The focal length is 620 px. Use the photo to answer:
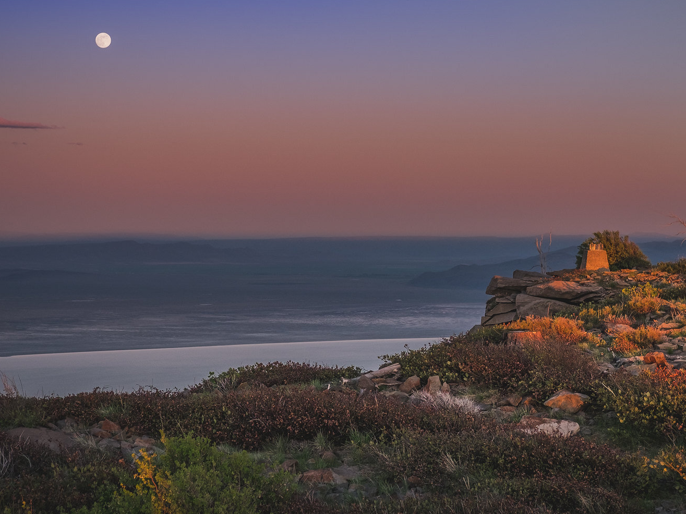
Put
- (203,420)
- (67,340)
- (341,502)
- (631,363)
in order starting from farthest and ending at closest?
(67,340)
(631,363)
(203,420)
(341,502)

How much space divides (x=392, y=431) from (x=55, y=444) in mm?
3014

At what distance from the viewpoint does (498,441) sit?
5.33 meters

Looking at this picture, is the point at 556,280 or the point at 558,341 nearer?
the point at 558,341

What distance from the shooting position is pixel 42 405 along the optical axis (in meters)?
7.27

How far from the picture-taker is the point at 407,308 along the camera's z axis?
26395mm

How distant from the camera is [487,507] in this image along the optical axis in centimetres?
404

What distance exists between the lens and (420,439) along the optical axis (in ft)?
18.0

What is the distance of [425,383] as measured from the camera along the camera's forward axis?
339 inches

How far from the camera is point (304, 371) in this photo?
9.58m

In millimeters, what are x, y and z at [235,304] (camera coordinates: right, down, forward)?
(-4901, 2201, 29526)

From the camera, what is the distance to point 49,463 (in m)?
5.23

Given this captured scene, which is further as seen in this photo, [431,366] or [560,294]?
[560,294]

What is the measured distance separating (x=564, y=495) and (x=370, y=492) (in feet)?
4.91

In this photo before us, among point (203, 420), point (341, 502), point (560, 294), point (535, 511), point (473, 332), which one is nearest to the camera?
point (535, 511)

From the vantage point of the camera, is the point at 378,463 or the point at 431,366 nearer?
the point at 378,463

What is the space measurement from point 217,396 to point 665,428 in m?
4.86

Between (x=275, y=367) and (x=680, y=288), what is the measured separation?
337 inches

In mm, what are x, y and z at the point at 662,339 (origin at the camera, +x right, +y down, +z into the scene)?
(5086, 1319, 9511)

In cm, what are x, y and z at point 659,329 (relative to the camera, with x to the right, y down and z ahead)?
(530, 122, 1000)

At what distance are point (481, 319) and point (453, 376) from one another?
6.15m

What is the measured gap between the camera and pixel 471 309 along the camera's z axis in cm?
2527

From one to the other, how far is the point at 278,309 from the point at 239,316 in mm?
2396
